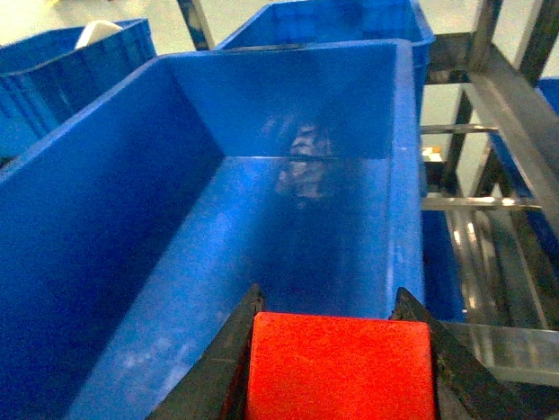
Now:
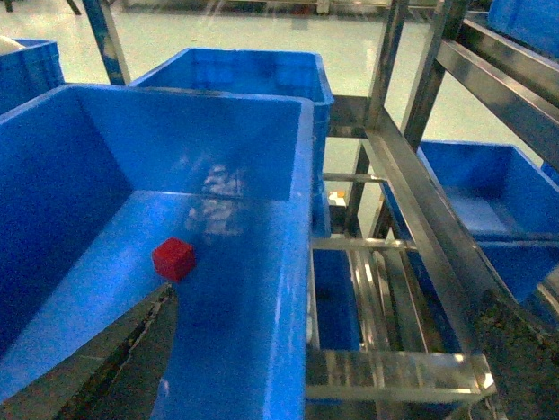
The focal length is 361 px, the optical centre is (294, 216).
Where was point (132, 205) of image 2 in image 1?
[225, 171]
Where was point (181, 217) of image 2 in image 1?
[271, 181]
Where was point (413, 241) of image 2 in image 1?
[536, 199]
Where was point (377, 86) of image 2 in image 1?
[483, 17]
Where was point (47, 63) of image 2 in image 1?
[141, 40]
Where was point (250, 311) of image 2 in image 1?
[347, 277]
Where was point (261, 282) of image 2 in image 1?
[357, 247]
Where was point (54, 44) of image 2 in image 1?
[146, 21]
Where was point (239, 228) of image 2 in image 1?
[332, 191]
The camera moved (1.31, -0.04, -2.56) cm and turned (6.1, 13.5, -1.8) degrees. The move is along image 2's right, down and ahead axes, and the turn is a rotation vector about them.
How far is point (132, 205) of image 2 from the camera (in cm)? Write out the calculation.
In image 1: (225, 171)
Lens distortion: small
Corrected for the turn = (225, 171) rotated by (-6.1, -13.5, 1.8) degrees = (133, 204)
Shift in x = 133 − 132 = 1 px, too small to triangulate
Estimated depth ≈ 56.4 cm
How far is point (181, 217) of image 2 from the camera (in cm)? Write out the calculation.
In image 1: (271, 181)
Lens distortion: small
Corrected for the turn = (271, 181) rotated by (-6.1, -13.5, 1.8) degrees = (183, 217)
Shift in x = 183 − 181 = 2 px, too small to triangulate
Estimated depth ≈ 54.7 cm
